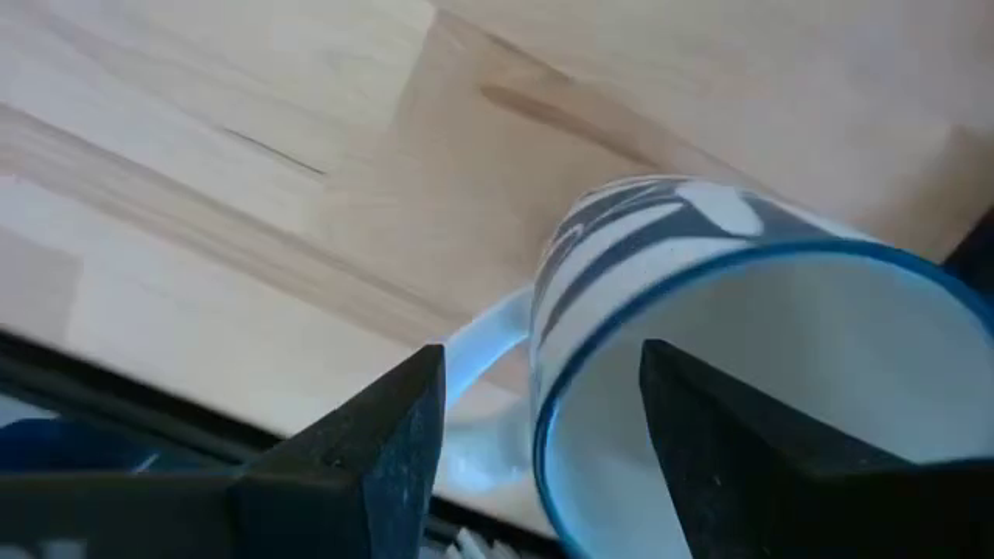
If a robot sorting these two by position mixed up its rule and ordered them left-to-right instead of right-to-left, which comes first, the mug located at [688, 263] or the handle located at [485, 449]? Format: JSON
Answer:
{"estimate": "the handle"}
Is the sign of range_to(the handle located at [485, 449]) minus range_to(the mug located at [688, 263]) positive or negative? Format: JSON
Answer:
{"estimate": "positive"}
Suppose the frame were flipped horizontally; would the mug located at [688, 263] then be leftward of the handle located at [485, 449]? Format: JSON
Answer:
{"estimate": "yes"}
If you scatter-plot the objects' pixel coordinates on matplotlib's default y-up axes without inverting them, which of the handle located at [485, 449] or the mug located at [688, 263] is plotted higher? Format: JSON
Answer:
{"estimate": "the handle"}
